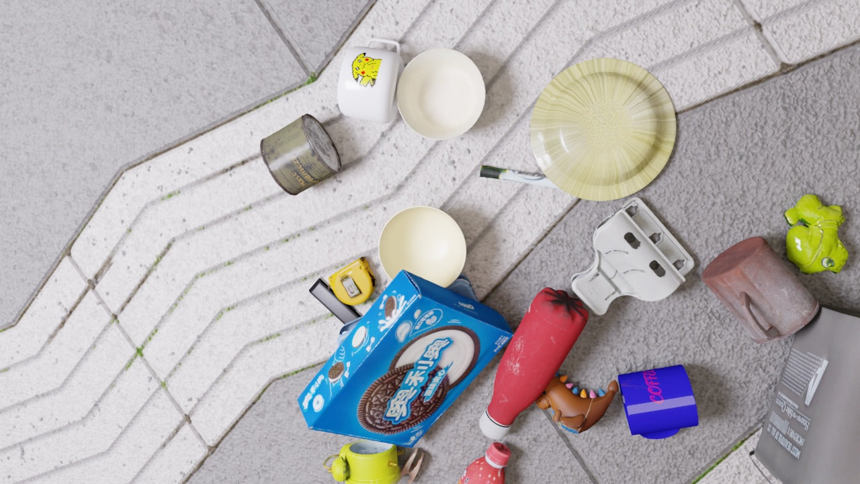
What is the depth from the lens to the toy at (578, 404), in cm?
85.5
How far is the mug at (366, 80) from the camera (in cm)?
81.7
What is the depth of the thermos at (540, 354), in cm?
84.1
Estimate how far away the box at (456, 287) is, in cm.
87.3
